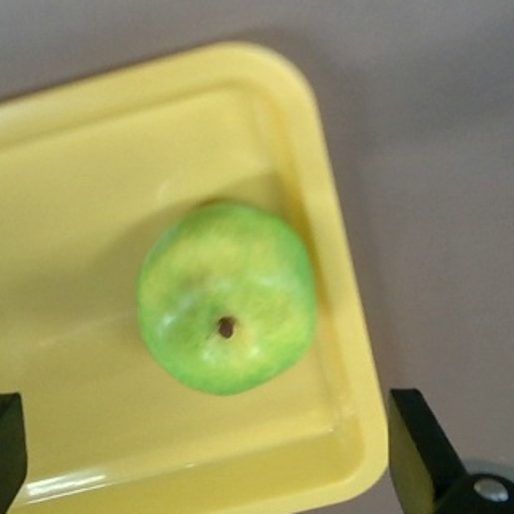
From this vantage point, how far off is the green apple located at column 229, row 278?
0.251m
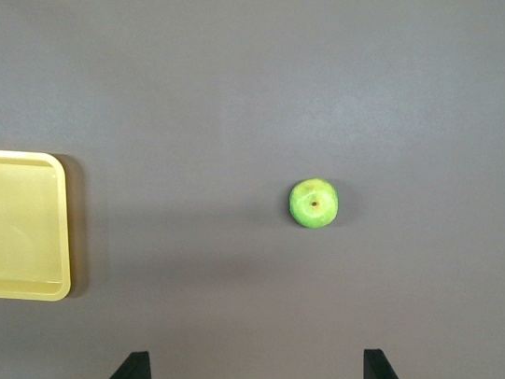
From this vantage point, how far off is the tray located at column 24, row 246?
0.660m
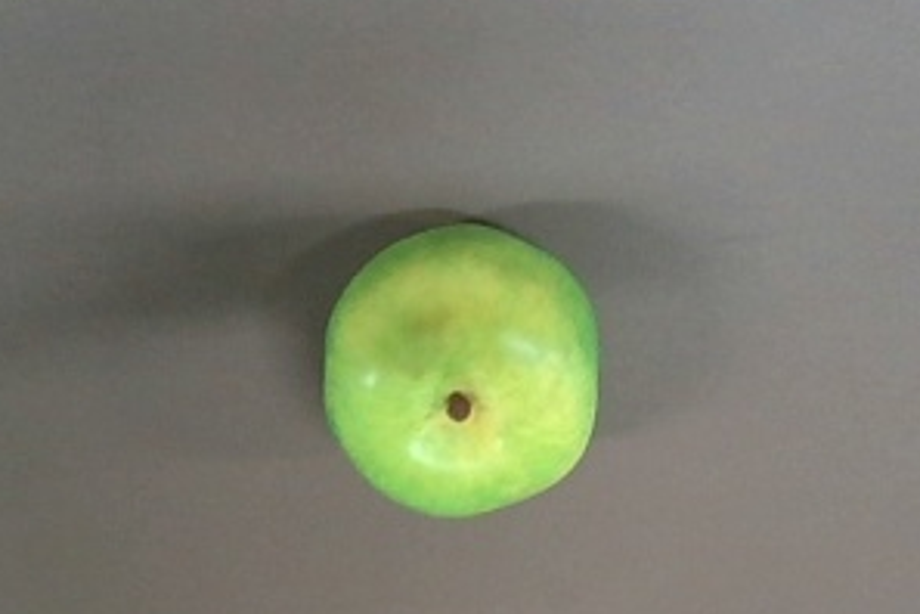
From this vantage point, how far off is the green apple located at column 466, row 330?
0.322m
